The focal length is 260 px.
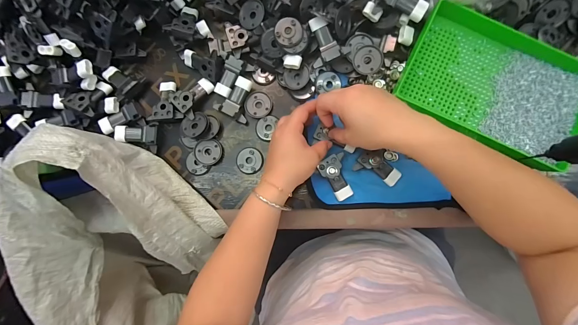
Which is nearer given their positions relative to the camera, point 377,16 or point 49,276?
point 377,16

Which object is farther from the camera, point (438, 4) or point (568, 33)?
point (568, 33)

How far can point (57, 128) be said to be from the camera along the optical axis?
32.4cm

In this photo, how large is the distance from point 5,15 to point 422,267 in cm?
75.9

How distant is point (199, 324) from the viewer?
0.30 metres

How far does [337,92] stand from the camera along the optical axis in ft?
1.04

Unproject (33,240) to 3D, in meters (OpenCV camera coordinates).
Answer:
(-0.403, 0.123, 0.418)

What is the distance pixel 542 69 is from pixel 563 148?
15.4cm

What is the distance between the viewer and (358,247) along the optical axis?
1.347ft

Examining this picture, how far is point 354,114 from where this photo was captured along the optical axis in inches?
11.94

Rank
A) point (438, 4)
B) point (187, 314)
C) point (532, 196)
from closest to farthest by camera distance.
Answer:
point (532, 196), point (187, 314), point (438, 4)

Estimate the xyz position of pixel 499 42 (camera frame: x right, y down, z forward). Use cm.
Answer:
(30.0, -17.1, 37.7)

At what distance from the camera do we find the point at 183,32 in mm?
411

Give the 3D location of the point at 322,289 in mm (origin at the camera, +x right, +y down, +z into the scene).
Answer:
(46, 174, 361)

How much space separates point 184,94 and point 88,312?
42.9 centimetres

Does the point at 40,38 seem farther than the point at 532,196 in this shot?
Yes

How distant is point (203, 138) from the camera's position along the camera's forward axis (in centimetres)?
41.8

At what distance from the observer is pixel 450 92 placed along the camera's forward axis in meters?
0.38

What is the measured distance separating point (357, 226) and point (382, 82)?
0.719 feet

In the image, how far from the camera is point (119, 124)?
426 millimetres

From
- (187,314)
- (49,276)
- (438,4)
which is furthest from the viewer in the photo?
(49,276)

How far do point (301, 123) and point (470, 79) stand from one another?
0.25m

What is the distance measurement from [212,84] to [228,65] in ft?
0.13
